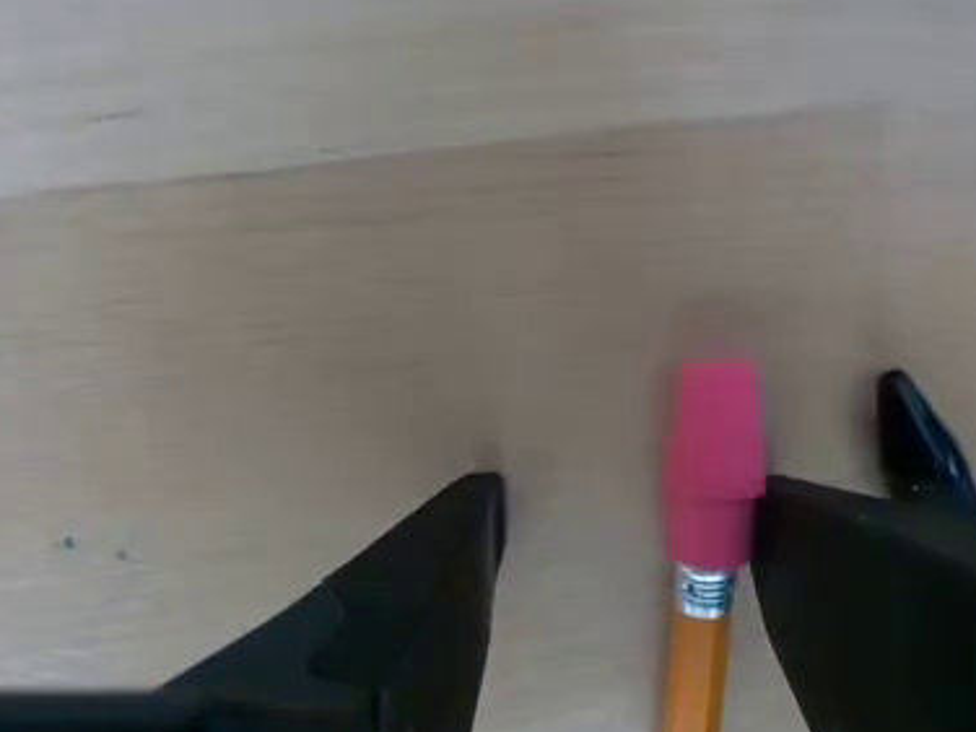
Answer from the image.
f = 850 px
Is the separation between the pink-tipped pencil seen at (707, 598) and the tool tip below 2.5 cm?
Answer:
Yes.
